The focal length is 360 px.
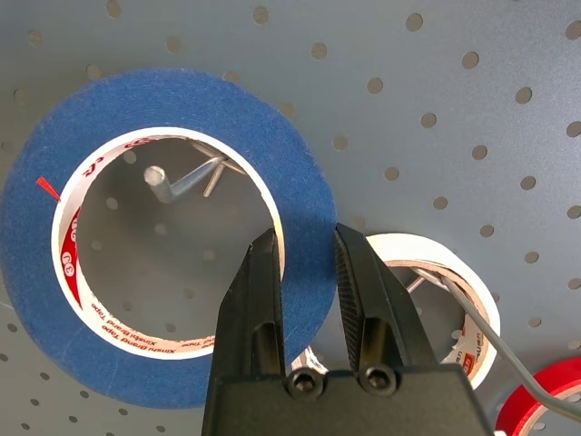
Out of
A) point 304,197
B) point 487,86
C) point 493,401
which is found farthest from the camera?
point 493,401

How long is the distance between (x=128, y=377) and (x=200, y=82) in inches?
4.71

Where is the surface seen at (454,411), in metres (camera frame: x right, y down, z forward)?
(0.029, 0.034, 0.061)

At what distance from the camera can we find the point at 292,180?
0.443 feet

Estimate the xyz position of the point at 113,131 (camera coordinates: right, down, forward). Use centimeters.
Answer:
(-6.2, -3.1, 12.8)

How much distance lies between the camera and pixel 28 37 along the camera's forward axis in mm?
180

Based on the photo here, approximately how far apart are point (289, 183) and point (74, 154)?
7.9 cm

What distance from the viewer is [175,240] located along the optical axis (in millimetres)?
228

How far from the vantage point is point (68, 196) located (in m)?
0.13

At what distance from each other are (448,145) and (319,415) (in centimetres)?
17.9

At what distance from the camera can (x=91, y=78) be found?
188mm

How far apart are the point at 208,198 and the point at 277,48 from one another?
0.302 ft

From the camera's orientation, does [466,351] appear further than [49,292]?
Yes

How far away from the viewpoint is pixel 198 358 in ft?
0.47

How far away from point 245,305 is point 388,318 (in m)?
0.04

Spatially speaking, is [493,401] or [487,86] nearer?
[487,86]

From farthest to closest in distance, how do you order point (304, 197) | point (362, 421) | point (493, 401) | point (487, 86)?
1. point (493, 401)
2. point (487, 86)
3. point (304, 197)
4. point (362, 421)

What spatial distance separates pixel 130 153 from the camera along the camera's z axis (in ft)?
0.67

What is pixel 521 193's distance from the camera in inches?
8.20

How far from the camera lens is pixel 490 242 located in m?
0.22

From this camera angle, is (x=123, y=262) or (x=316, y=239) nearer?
(x=316, y=239)

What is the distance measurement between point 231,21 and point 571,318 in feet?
0.94

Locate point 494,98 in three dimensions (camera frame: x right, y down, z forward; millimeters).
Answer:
(111, -63, 189)
